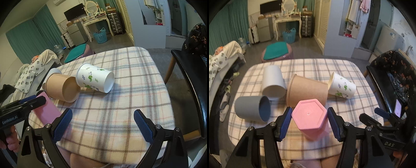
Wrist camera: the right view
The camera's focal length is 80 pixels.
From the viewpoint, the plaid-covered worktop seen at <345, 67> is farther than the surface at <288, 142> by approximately 188 mm.
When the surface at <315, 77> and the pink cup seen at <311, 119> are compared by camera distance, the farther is the surface at <315, 77>.
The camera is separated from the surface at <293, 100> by 172 mm.
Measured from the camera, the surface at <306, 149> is 154 mm away.
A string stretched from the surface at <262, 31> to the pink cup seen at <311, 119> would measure 2723 mm.
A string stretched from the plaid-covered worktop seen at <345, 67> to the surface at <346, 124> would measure 342 mm.
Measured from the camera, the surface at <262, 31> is 1619 mm away.
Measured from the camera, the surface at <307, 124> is 104 mm away.
